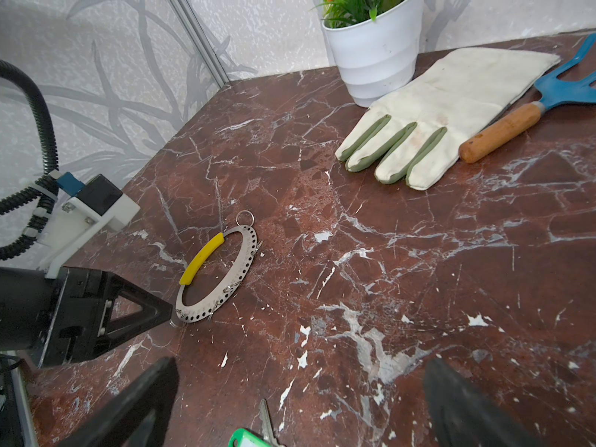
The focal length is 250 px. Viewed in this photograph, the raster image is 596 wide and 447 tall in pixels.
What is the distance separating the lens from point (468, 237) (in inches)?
9.03

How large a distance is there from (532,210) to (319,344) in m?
0.218

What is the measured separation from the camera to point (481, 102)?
304 mm

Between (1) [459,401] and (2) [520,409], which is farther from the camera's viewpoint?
(2) [520,409]

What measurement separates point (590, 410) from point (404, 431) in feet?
0.347

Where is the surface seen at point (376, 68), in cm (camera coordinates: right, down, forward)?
(10.5, -19.5, 34.0)

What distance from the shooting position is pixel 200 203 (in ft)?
1.411

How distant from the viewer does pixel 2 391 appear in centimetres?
33.1

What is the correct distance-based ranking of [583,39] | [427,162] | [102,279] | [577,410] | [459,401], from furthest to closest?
1. [583,39]
2. [427,162]
3. [102,279]
4. [577,410]
5. [459,401]

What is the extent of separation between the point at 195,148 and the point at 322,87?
11.91 inches

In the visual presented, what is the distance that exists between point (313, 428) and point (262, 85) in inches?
25.43

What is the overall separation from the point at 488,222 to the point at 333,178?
17.7 centimetres

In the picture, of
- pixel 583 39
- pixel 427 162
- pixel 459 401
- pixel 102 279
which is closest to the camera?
pixel 459 401

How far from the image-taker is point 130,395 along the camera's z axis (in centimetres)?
7.3

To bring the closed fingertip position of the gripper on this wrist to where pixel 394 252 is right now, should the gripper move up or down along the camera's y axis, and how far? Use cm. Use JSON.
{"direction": "up", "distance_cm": 2.4}

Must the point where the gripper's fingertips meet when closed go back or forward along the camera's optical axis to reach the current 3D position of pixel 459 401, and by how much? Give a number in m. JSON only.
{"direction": "back", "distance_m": 0.021}

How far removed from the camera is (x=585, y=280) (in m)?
0.182

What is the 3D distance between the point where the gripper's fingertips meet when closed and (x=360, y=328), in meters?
0.142

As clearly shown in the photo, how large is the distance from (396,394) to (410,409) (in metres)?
0.012

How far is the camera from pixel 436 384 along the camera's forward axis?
84 mm

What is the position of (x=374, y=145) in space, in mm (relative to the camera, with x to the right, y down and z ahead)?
(94, -89, 311)

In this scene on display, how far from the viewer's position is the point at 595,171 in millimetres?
221

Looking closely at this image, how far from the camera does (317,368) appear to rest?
0.701 feet

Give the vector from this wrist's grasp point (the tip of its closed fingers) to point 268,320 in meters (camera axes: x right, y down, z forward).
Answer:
(-0.029, 0.042, 0.163)

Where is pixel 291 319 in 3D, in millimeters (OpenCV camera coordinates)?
(-7, 89, 248)

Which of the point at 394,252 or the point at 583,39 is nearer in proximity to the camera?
the point at 394,252

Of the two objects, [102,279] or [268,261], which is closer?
[102,279]
